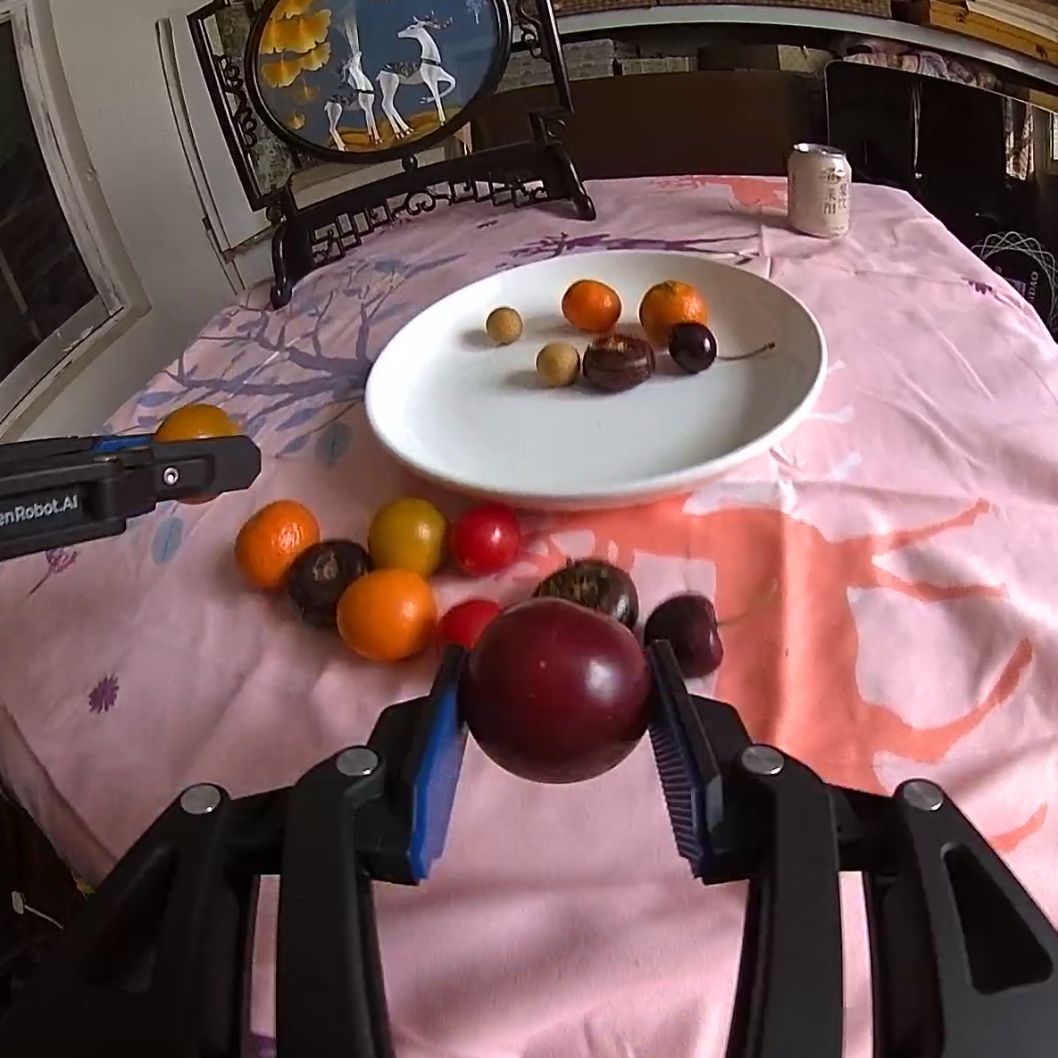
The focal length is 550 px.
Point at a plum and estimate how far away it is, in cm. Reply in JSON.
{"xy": [557, 678], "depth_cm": 9.8}
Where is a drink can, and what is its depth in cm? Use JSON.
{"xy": [820, 175], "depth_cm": 39.7}
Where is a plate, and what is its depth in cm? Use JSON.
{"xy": [458, 404], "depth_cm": 30.9}
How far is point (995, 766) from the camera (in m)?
0.126
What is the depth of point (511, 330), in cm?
33.8
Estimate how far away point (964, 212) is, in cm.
175.0
